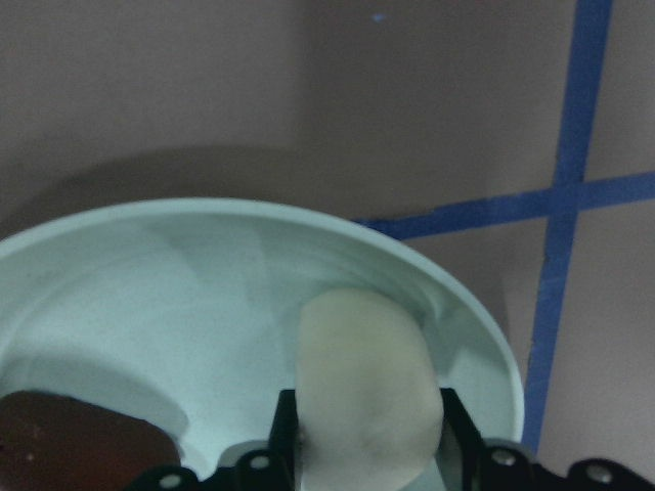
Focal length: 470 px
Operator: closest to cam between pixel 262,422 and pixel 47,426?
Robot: pixel 47,426
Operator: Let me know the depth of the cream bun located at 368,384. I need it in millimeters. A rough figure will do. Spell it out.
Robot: one hundred twenty-seven millimetres
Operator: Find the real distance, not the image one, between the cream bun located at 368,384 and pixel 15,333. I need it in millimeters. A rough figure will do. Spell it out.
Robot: one hundred five millimetres
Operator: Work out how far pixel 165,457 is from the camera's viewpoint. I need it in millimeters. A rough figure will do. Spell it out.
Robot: one hundred sixty millimetres
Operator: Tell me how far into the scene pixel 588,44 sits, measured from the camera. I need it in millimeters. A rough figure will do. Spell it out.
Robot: one hundred twenty-seven millimetres
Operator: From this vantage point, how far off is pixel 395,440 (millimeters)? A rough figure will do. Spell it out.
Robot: one hundred twenty-five millimetres
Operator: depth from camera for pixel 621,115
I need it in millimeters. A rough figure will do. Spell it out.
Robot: one hundred thirty-eight millimetres
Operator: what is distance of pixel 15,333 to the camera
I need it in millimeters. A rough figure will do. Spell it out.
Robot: one hundred forty millimetres
